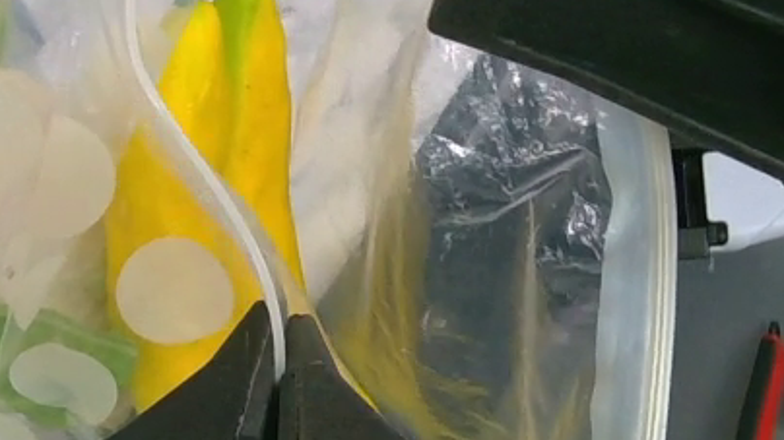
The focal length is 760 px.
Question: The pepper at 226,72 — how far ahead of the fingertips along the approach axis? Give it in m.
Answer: 0.067

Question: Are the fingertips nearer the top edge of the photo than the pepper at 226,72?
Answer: no

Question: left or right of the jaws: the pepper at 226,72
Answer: left

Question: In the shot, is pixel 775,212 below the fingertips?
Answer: no

